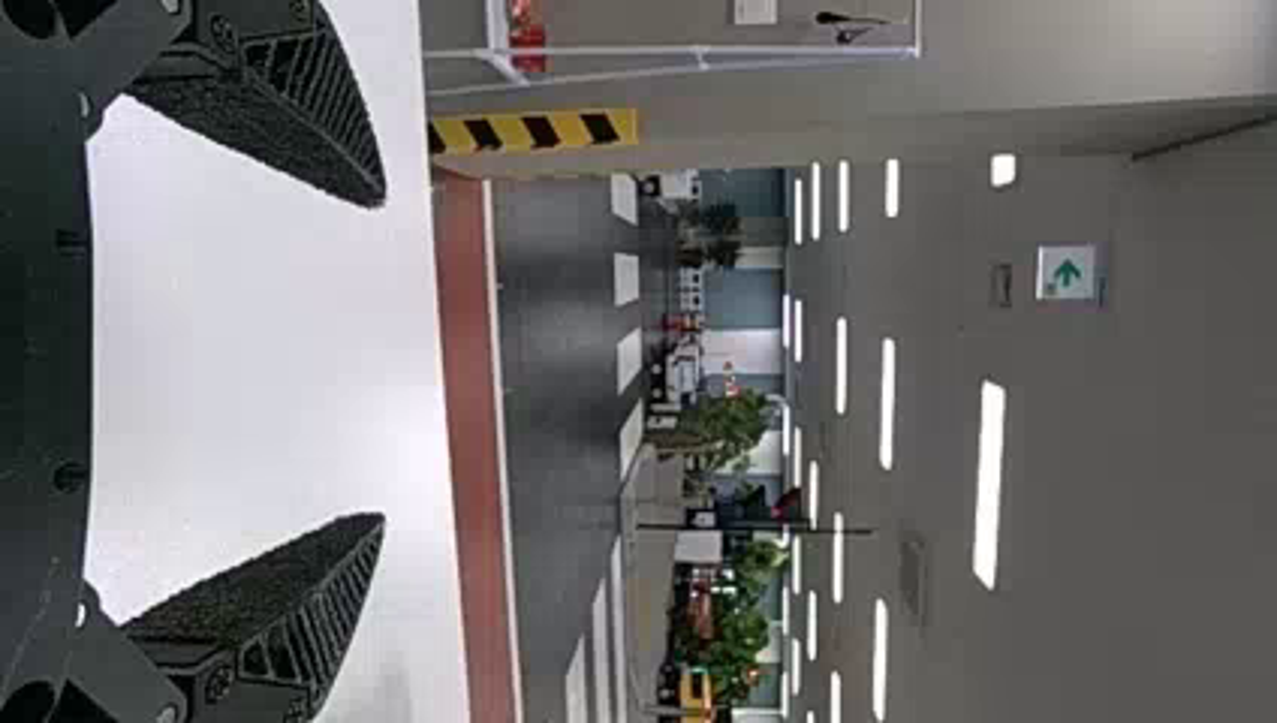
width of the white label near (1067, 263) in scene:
0.23 m
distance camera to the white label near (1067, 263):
2.74 m
